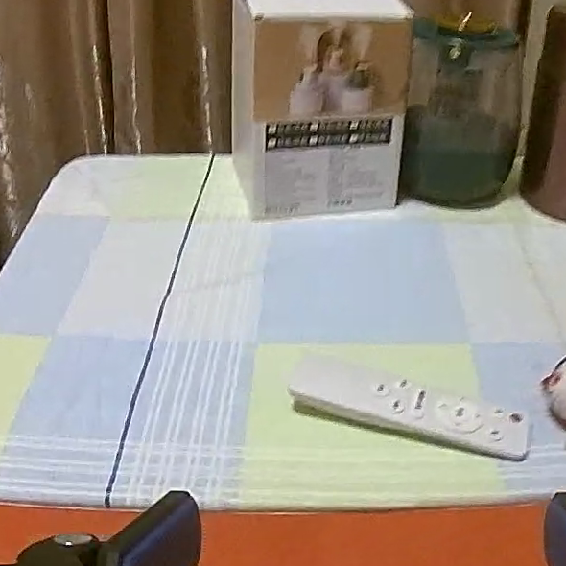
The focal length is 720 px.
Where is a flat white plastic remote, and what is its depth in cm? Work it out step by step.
Pixel: (411, 405)
Opposite edges: (294, 376), (528, 442)
Size in the image = √((528 − 294)² + (442 − 376)²) = 243 px
True size ≈ 14.7 cm
Depth = focal length × true size / size in the image = 720 × 14.7 / 243 = 43.6 cm
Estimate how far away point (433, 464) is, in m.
0.408
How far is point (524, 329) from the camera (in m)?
0.520
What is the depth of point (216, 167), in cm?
69.7
